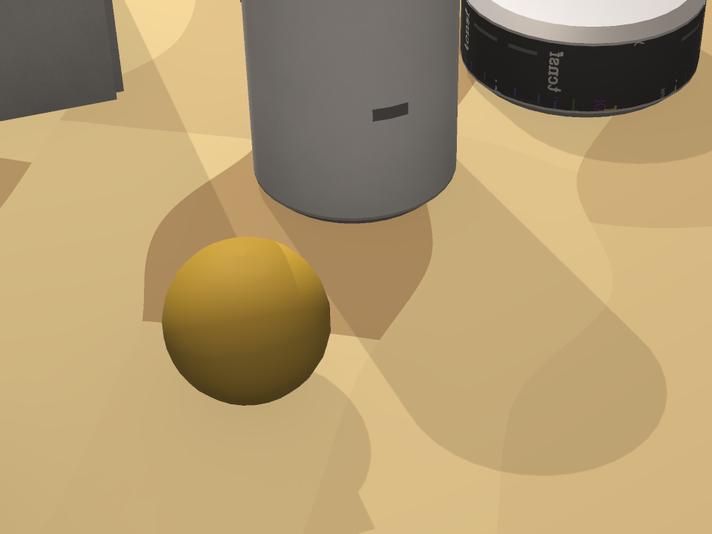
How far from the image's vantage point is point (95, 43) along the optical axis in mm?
530

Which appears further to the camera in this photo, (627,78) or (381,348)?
(627,78)

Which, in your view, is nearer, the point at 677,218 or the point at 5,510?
the point at 5,510

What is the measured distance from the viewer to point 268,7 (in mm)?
443

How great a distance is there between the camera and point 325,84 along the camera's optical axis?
44.9 centimetres

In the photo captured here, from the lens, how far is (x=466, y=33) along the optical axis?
1.778 ft

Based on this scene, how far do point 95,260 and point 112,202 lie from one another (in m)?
0.031

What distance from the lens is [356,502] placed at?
38.8 cm

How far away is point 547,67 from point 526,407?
5.79 inches

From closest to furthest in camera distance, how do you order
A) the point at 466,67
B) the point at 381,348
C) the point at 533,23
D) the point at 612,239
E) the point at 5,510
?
the point at 5,510 < the point at 381,348 < the point at 612,239 < the point at 533,23 < the point at 466,67

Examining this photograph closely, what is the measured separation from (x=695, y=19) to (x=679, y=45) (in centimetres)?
1.1

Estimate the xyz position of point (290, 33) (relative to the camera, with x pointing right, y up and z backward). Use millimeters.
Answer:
(-19, 67, -443)

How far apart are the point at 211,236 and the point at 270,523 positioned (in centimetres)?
12.3

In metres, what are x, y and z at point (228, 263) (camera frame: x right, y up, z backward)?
(-0.033, 0.001, -0.394)

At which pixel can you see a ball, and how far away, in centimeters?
(246, 320), 38.8 centimeters

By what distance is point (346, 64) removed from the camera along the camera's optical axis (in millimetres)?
443

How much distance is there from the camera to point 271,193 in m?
0.486

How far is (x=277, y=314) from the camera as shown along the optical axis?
390mm
